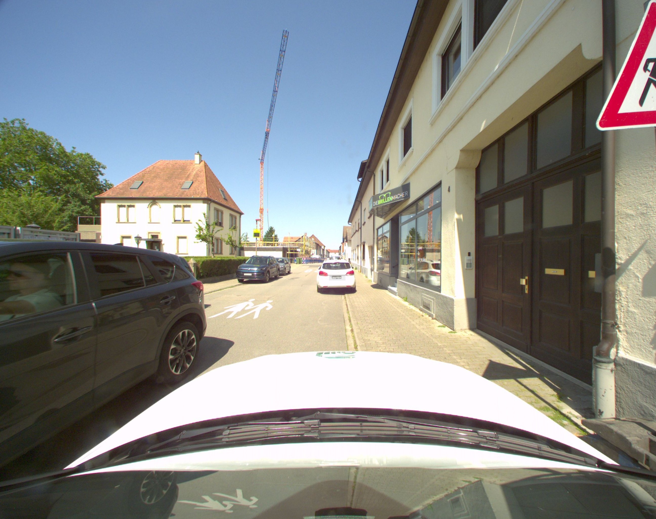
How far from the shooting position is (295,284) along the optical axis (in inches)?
558

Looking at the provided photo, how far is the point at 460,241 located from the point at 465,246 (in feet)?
0.44

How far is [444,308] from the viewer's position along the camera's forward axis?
17.7 feet

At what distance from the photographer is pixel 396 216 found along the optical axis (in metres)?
11.0

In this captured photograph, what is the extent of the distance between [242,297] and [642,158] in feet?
32.9

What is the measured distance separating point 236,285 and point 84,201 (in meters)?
39.4

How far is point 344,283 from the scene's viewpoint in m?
10.6

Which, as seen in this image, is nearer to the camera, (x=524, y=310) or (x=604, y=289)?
(x=604, y=289)

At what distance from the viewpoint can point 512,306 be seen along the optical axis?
13.0 feet

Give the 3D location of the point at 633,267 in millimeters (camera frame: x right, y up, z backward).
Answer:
(2448, -79, -2000)

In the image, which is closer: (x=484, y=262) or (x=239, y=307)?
(x=484, y=262)

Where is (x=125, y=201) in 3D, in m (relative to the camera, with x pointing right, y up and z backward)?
(-22.90, 6.19, -27.20)

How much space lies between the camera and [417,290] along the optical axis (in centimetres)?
716

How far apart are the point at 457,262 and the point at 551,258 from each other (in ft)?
5.91

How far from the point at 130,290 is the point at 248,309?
515 centimetres

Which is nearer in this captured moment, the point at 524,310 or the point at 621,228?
the point at 621,228

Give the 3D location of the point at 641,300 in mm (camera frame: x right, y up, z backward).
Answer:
(2440, -333, -1940)

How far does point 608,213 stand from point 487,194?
101 inches

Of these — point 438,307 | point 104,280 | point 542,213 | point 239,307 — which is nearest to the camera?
point 104,280

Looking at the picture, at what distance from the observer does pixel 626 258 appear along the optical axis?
6.73 feet

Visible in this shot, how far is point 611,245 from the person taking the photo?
7.06 ft

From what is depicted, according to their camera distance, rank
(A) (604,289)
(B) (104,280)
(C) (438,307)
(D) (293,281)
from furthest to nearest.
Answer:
(D) (293,281) > (C) (438,307) > (B) (104,280) > (A) (604,289)

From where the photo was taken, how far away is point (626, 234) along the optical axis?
2044mm
